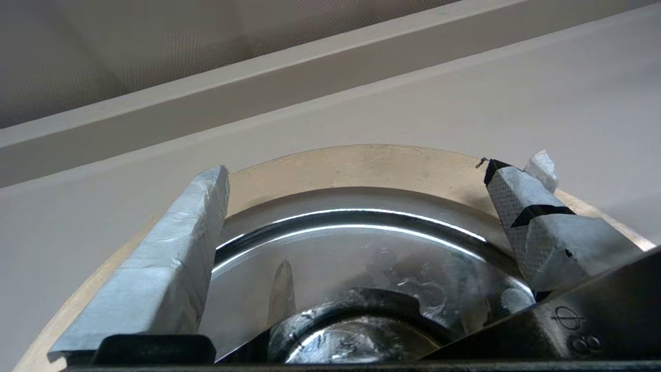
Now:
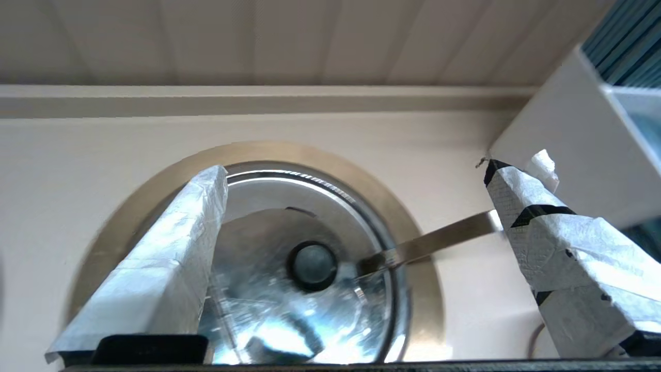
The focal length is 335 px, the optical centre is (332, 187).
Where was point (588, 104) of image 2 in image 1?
out of view
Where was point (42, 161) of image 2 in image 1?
out of view
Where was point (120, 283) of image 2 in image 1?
on the gripper
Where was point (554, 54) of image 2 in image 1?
out of view
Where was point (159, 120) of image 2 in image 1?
[93, 161]
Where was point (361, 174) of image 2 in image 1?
hidden
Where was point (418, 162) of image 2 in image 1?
[622, 122]
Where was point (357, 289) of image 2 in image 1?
out of view
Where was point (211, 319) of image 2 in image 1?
out of view
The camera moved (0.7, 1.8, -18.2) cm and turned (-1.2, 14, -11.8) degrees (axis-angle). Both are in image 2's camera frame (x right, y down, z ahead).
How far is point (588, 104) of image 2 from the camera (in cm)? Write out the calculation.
In image 1: out of view, so can't triangulate
Depth ≈ 26.3 cm
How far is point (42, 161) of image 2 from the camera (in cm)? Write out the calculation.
In image 1: out of view, so can't triangulate
Depth ≈ 28.1 cm
